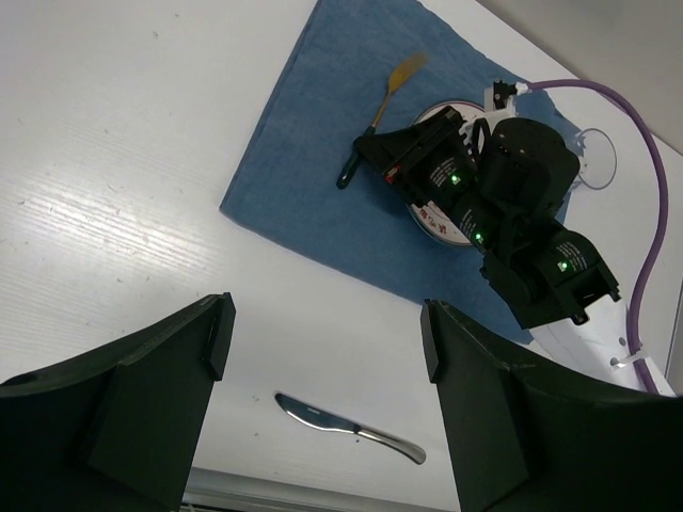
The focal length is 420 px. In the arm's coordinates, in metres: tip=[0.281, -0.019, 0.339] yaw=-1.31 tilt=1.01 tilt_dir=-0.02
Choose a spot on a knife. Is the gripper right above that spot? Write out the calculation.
Knife: at (304, 413)
Going straight down, the gripper lands at: (213, 294)
Offset right in the image ~ 0.105 m
Offset up in the image ~ -0.137 m
Image right, in the arm's axes = (cos(yaw), sin(yaw)) = (cos(-1.31), sin(-1.31)) = (0.258, -0.966)
Image up, in the arm's axes = (-sin(yaw), cos(yaw)) = (0.966, 0.258)
Move = offset right * image right + offset up * image up = 0.105 * (0.258, -0.966) + (-0.137) * (0.966, 0.258) = (-0.105, -0.137) m
Target = tip + move = (0.281, -0.019) + (-0.105, -0.137) = (0.176, -0.156) m
Distance to move = sqrt((-0.105)**2 + (-0.137)**2) = 0.173 m
Lined up (within 0.02 m)? 0.173 >= 0.02, so no
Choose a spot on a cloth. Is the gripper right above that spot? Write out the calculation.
Cloth: at (356, 229)
Going straight down, the gripper lands at: (213, 294)
Offset right in the image ~ 0.165 m
Offset up in the image ~ 0.079 m
Image right, in the arm's axes = (cos(yaw), sin(yaw)) = (cos(-1.31), sin(-1.31)) = (0.258, -0.966)
Image up, in the arm's axes = (-sin(yaw), cos(yaw)) = (0.966, 0.258)
Move = offset right * image right + offset up * image up = 0.165 * (0.258, -0.966) + 0.079 * (0.966, 0.258) = (0.119, -0.139) m
Target = tip + move = (0.281, -0.019) + (0.119, -0.139) = (0.400, -0.158) m
Distance to move = sqrt(0.119**2 + (-0.139)**2) = 0.183 m
Lined up (within 0.02 m)? 0.183 >= 0.02, so no
